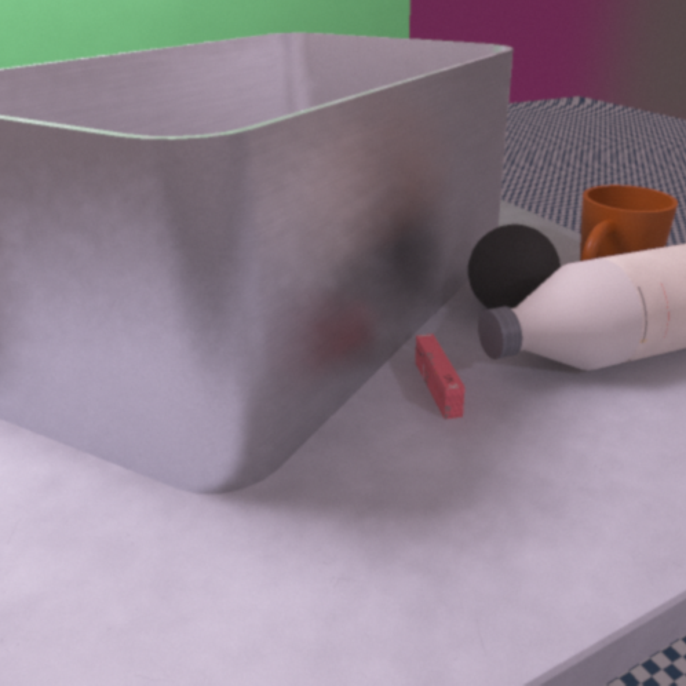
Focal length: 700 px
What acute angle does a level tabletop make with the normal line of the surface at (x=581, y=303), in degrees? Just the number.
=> 42
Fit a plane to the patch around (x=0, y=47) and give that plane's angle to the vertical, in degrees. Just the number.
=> 0
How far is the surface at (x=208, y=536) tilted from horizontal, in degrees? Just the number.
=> 0
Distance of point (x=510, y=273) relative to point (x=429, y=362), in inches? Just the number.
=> 3.9
